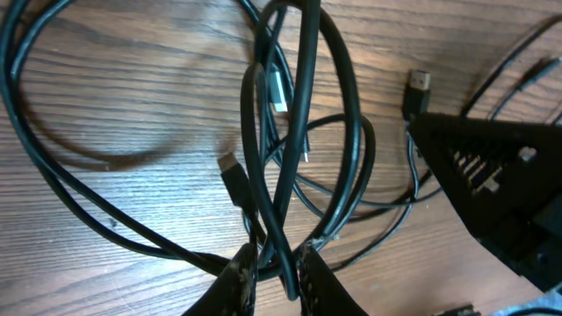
[request] How far is the surface at x=522, y=107 located from the surface at x=69, y=185? Use centimeters. Roughly is fine.
[reply] 37
[request] How far apart are the surface at x=507, y=179 and the surface at x=466, y=94 in real space, point to point? Use centimeters. Roughly is fine.
[reply] 12
[request] The surface at x=507, y=179 is it farther from camera than the surface at x=97, y=254?
[reply] No
[request] Of the surface at x=69, y=185 and the surface at x=385, y=174, which lies nearer to the camera?
[reply] surface at x=69, y=185
[request] I need to know which of the surface at x=66, y=208 and the surface at x=466, y=94 is farther from the camera.
[reply] surface at x=466, y=94
